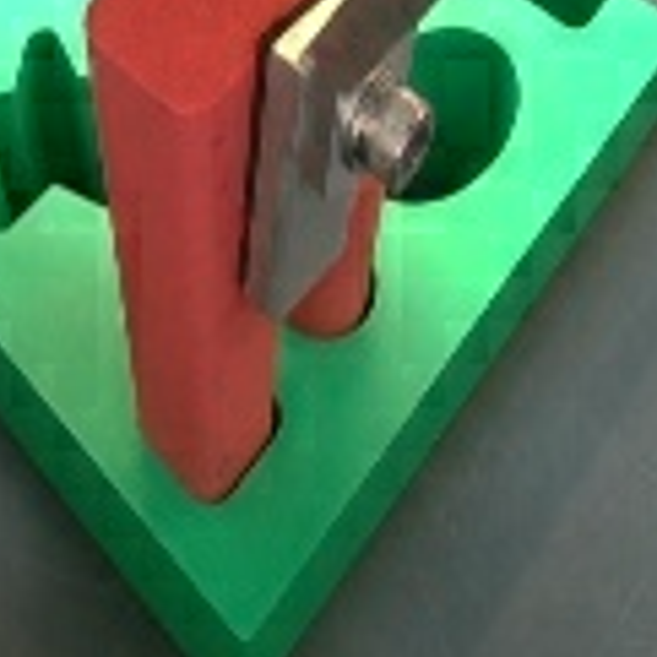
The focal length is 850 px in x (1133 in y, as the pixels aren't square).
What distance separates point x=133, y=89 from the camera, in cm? about 11.5 centimeters
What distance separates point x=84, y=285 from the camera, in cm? about 20.5 centimeters
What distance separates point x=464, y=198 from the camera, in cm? about 22.8 centimeters
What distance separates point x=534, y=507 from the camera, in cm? about 24.9 centimeters
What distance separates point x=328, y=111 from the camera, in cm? about 11.3 centimeters
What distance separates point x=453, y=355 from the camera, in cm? about 20.9 centimeters
